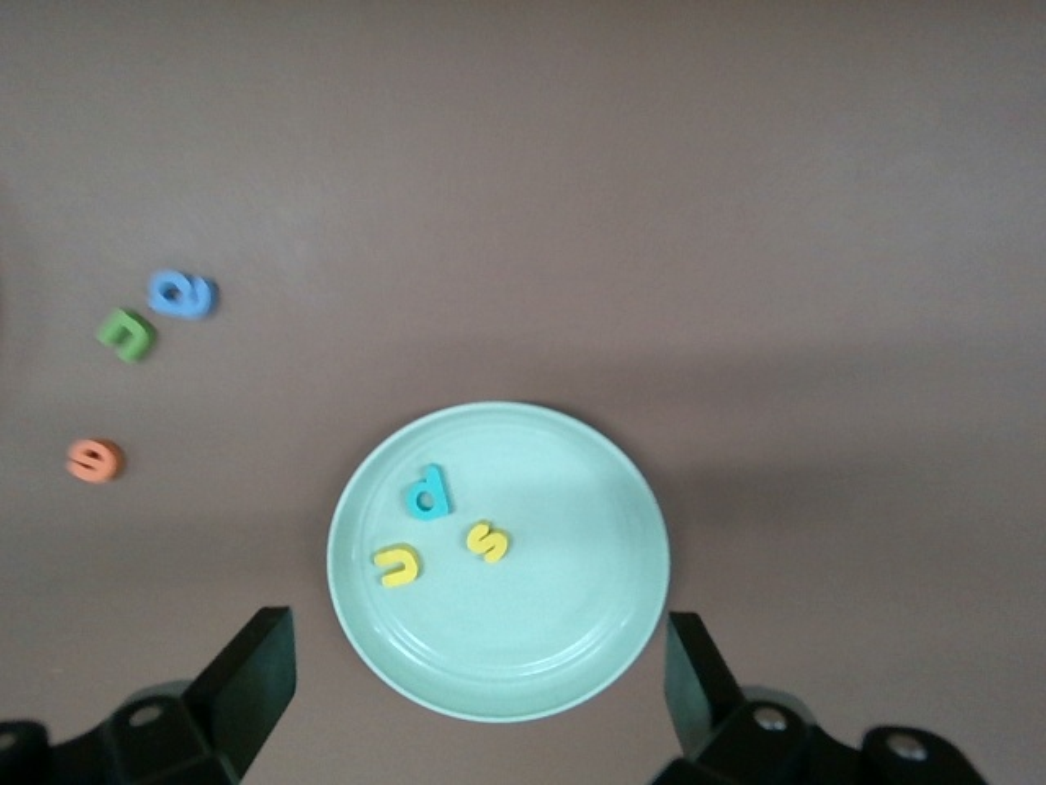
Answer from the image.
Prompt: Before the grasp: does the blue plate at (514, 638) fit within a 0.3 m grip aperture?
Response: Yes.

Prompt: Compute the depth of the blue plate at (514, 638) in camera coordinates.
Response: Close to 39.6 cm.

